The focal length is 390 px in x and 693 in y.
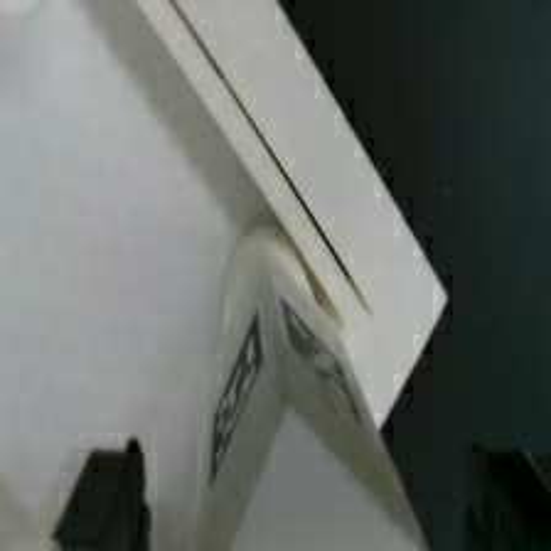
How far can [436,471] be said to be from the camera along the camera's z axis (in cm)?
18.5

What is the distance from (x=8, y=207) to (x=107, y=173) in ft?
0.117

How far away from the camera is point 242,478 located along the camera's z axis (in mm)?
68

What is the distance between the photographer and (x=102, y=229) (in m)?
0.147

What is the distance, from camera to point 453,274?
0.171m

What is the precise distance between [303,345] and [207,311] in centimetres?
7.6

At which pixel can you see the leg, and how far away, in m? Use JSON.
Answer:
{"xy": [308, 407], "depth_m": 0.068}

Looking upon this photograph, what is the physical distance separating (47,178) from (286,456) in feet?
0.401

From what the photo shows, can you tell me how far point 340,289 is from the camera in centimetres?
13.5

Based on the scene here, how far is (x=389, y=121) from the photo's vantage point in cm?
15.7

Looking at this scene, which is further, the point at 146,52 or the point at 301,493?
the point at 146,52

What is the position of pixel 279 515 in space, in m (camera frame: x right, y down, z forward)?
(0.000, 0.022, 0.063)

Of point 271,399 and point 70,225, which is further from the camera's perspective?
point 70,225

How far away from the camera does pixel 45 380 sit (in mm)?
152

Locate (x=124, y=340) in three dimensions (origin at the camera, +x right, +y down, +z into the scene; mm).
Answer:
(-61, 15, 154)

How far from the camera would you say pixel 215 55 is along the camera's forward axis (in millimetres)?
119

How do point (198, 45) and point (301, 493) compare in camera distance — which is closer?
point (301, 493)
